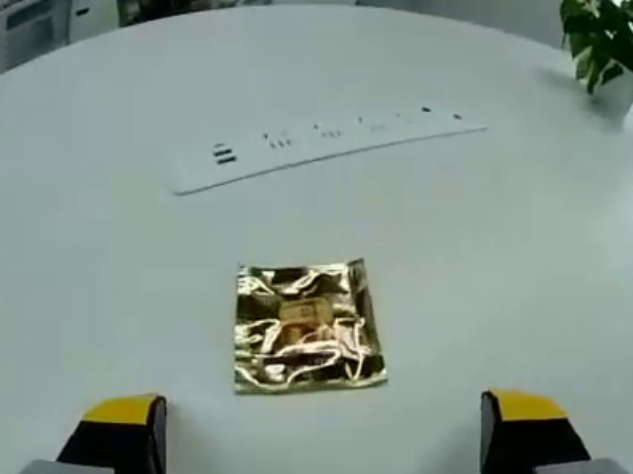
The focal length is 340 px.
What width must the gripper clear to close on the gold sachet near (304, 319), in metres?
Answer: 0.062 metres.
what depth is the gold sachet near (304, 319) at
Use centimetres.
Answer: 15.0 centimetres.
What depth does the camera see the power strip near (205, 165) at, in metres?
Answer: 0.216 metres.
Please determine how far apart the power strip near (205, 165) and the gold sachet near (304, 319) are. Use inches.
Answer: 5.2 inches.
